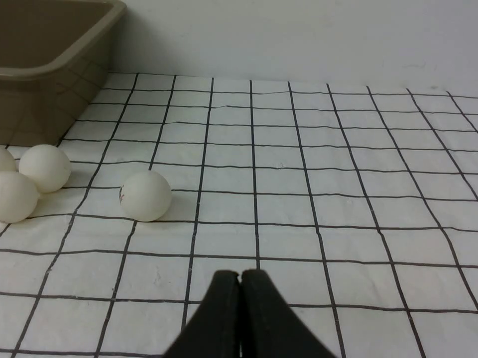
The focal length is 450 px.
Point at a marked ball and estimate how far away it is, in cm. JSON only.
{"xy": [145, 196], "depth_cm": 33.9}
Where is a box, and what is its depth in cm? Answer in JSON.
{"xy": [7, 70], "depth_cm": 36.8}
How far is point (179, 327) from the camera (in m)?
0.279
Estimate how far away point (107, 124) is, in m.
0.484
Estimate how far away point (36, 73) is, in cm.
36.5
